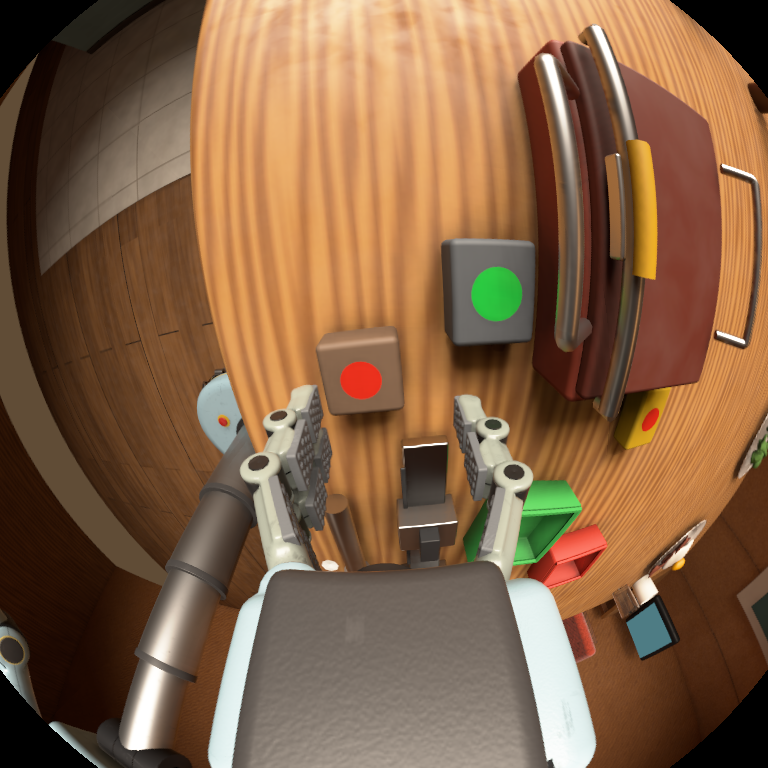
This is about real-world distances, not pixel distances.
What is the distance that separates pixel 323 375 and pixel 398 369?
4.4 cm

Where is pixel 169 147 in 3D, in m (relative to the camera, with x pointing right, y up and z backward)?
(-0.820, 0.905, -0.611)

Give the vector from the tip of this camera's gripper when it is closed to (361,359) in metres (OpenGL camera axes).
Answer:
(-0.015, 0.034, -0.016)

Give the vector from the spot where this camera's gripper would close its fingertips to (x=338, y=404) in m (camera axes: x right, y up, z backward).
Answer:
(-0.030, 0.008, -0.029)

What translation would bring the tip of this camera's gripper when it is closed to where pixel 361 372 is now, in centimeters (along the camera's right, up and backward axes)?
(-1.6, 2.7, -1.9)

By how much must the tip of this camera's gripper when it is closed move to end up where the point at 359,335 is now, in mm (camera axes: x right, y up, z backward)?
(-17, 48, -20)

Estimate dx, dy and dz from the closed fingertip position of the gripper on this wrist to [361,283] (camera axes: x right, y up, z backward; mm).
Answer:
(-16, 81, -24)

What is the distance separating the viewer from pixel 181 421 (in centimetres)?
115.5

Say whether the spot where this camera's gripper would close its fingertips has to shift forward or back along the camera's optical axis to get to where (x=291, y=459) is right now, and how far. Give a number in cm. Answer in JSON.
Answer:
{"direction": "back", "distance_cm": 5.2}

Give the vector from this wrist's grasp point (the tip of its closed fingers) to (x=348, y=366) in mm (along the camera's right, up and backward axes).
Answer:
(-23, 30, -17)

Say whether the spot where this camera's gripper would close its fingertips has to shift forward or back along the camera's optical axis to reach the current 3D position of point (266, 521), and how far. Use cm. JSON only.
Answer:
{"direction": "back", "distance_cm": 7.5}

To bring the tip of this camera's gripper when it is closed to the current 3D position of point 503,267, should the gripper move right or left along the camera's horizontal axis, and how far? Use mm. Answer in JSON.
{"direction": "right", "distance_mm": 60}

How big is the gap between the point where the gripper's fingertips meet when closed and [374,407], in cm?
3.2

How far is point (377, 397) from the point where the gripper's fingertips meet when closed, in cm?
3.0

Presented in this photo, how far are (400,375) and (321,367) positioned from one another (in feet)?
0.15

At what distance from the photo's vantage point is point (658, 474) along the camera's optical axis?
26.5 centimetres

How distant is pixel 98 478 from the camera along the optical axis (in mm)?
1443

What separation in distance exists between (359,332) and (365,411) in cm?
4.8

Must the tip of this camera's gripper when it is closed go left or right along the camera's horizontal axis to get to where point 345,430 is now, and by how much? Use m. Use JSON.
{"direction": "left", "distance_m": 0.032}

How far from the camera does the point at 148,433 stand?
1198mm
